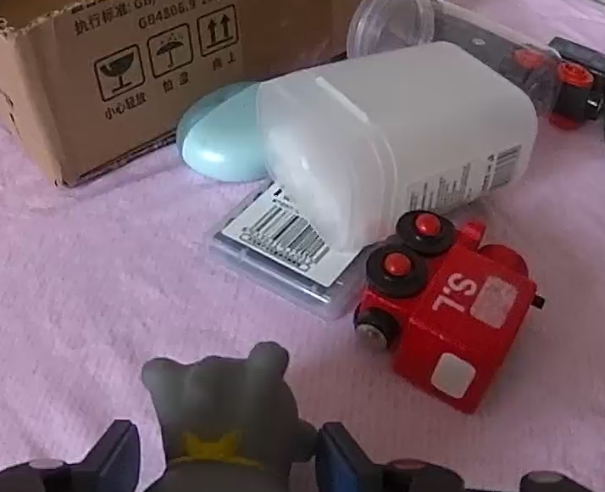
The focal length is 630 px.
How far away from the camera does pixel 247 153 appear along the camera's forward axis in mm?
245

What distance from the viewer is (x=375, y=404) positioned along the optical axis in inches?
7.20

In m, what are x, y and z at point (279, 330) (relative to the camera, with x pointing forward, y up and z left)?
(0.202, -0.027, 0.007)

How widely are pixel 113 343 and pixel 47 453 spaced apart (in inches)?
1.72

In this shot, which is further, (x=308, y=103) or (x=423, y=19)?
(x=423, y=19)

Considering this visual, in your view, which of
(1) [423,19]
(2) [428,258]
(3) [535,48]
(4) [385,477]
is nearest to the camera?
(4) [385,477]

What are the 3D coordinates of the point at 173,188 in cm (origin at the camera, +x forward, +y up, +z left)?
(25.2, 2.4, 5.2)

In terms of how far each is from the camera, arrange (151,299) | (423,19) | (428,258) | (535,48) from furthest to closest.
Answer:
(423,19)
(535,48)
(151,299)
(428,258)

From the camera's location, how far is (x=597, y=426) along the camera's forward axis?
175mm

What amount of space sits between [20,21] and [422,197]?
296 millimetres

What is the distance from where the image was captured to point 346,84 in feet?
0.674

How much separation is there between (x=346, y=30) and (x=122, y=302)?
0.185m

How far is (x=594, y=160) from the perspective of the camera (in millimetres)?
270

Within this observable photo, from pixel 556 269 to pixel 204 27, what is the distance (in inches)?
6.68

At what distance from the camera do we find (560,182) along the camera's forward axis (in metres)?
0.257

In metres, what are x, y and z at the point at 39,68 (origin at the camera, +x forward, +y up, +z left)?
(0.209, 0.066, 0.094)

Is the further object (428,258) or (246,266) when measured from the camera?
(246,266)

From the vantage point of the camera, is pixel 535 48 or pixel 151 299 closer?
pixel 151 299

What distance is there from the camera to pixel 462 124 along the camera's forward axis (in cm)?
20.1

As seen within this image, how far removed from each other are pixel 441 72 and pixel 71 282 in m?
0.153

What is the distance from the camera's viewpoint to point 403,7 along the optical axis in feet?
0.915

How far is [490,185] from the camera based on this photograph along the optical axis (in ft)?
0.722

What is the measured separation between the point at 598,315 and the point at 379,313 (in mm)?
87
